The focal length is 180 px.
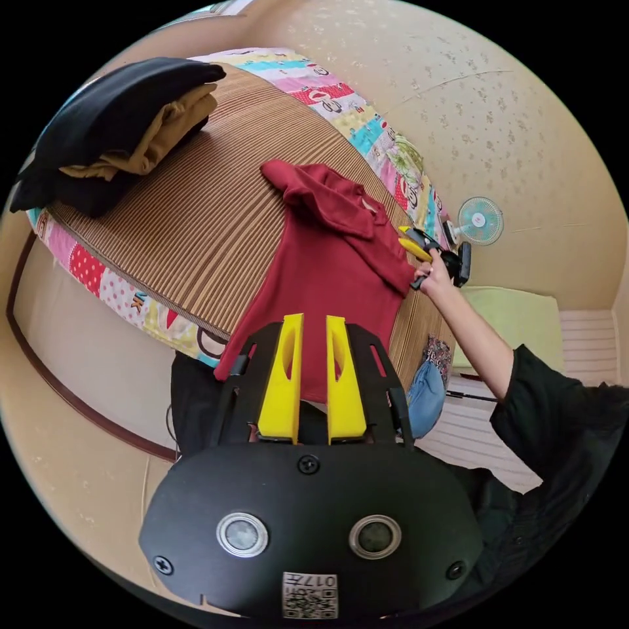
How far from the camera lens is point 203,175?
0.26 m

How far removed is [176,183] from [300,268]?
321 mm

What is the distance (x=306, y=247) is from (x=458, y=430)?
2.54 m

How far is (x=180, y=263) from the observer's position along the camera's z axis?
255mm

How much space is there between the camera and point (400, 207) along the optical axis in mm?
702

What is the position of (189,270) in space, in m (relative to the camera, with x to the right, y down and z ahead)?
(-0.220, -0.088, 0.265)

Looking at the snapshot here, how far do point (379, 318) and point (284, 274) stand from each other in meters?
0.32

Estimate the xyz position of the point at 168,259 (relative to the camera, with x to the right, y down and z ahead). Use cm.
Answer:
(-25.6, -10.5, 24.2)

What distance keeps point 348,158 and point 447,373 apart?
1.11m

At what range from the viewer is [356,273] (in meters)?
0.49

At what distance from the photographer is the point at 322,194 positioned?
40.9 cm

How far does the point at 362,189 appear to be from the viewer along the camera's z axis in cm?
51.6

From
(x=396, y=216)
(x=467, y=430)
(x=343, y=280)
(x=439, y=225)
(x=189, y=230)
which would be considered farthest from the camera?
(x=467, y=430)

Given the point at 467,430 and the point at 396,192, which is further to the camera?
the point at 467,430

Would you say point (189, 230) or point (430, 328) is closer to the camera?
point (189, 230)

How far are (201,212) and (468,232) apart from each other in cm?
156.6

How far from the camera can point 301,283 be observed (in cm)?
38.5

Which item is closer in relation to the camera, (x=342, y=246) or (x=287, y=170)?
(x=287, y=170)

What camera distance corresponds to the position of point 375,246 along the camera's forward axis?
53.0 cm

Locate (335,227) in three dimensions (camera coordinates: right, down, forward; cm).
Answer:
(4.4, -24.0, 43.3)

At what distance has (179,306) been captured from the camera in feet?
0.83

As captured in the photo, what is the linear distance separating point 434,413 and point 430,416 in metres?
0.03

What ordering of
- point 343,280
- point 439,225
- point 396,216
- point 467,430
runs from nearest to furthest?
point 343,280 < point 396,216 < point 439,225 < point 467,430
